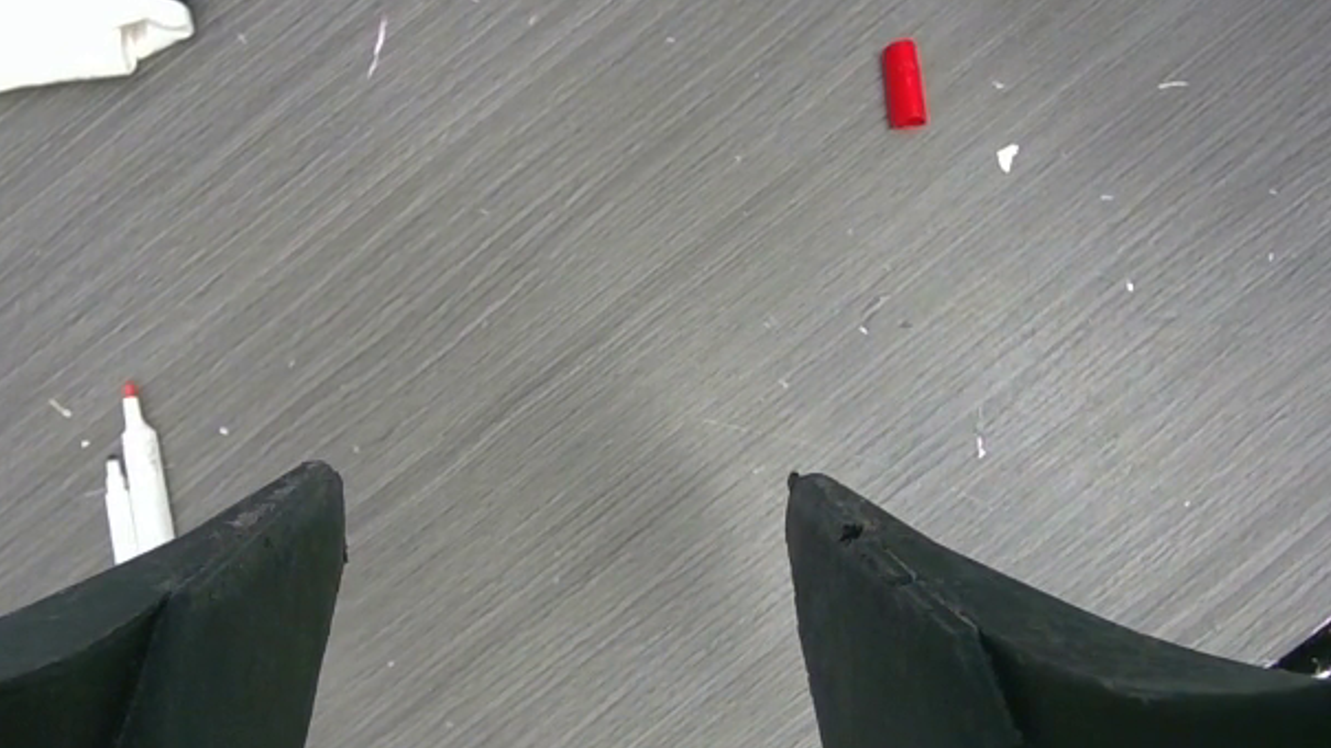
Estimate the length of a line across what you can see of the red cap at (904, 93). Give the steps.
Real span ~ 3.2 cm
Edges: (898, 40), (908, 128)
Span in the image = sqrt((908 - 898)**2 + (128 - 40)**2) = 89 px
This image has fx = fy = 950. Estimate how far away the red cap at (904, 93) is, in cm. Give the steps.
Depth = focal length * real span / span in the image = 950 * 3.2 / 89 = 34.2 cm
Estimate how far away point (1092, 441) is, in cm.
33.1
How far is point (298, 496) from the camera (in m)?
0.126
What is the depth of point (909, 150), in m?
0.347
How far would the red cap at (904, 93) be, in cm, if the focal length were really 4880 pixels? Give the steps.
Depth = focal length * real span / span in the image = 4880 * 3.2 / 89 = 175.5 cm
